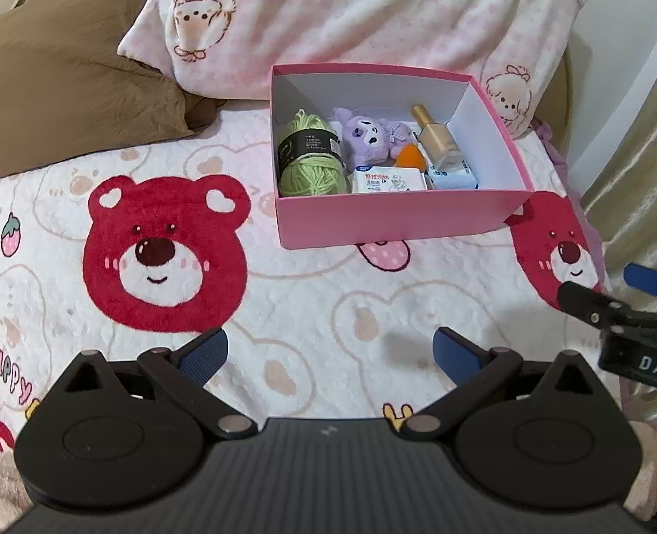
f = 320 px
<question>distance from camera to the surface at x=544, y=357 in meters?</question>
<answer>0.327</answer>
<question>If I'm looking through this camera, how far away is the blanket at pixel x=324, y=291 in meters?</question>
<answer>0.348</answer>
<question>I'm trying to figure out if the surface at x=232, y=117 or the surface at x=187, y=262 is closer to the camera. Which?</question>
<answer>surface at x=187, y=262</answer>
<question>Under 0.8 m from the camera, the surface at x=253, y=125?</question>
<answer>yes</answer>
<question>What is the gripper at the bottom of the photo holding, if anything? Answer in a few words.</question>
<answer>Nothing, it's empty</answer>
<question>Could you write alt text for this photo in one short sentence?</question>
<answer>Black robot grippers reach over a bear-print bed cover where an open pink box holds green yarn, a purple plush toy and other small items.</answer>
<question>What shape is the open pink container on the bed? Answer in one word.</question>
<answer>Rectangular</answer>
